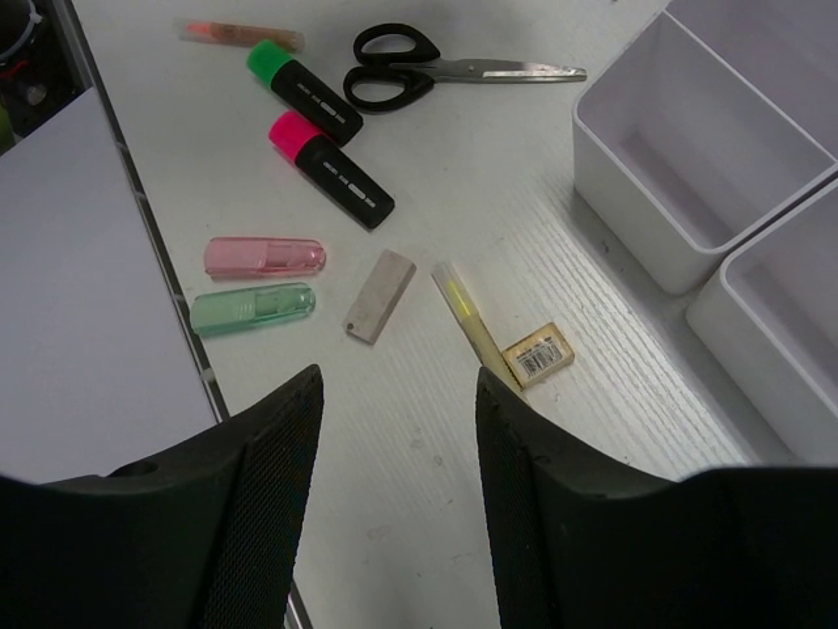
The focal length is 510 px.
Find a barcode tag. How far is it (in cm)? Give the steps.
Position in the image: (542, 353)
Edge pixels: (514, 370), (565, 340)
Size in the image = √((565 - 514)² + (370 - 340)²) = 59 px
True size ≈ 3.1 cm
Depth = focal length × true size / size in the image = 510 × 3.1 / 59 = 26.8 cm
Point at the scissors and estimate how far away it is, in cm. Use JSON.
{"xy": [417, 68], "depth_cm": 33.9}
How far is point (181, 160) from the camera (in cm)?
38.3
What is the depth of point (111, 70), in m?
0.426
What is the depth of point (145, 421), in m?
0.337
